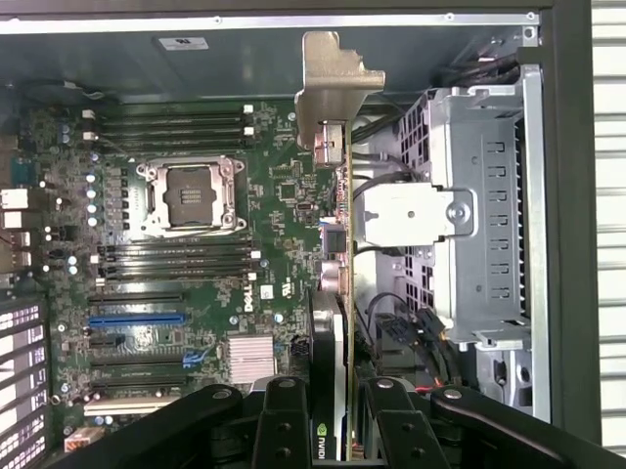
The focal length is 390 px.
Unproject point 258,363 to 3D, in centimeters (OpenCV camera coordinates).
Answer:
(-5.1, 12.0, 36.9)

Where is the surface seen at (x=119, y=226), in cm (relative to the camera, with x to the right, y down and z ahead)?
(-18.4, -1.2, 36.6)

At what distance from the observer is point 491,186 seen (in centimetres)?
29.8

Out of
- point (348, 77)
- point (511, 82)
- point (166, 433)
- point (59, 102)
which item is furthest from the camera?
point (59, 102)

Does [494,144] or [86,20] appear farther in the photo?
[494,144]

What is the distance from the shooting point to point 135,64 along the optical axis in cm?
28.8

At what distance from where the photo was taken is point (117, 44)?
247 millimetres

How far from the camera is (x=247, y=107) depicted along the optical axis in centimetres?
35.3

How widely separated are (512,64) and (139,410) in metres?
0.420

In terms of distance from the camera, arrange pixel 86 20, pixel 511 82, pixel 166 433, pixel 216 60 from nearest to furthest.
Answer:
1. pixel 166 433
2. pixel 86 20
3. pixel 511 82
4. pixel 216 60

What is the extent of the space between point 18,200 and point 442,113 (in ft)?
1.206

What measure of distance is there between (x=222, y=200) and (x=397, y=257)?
0.594 ft

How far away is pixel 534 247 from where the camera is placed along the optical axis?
233 millimetres

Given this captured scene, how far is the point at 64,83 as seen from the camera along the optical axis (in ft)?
1.039

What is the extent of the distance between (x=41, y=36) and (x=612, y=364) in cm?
54.2

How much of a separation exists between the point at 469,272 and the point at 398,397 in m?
0.223

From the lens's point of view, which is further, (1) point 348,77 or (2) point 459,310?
(2) point 459,310

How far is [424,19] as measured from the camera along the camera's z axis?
0.752 ft

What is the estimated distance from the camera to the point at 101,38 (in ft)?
0.764

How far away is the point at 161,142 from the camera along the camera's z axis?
14.44 inches

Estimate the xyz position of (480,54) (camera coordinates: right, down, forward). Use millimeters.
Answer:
(128, -141, 290)

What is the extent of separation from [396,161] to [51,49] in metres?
0.290

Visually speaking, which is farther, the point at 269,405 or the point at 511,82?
the point at 511,82
